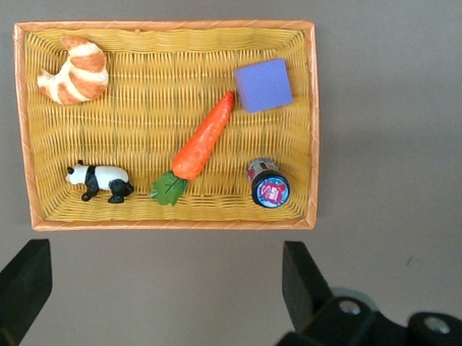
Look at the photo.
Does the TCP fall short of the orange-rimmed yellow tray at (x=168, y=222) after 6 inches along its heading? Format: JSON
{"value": true}
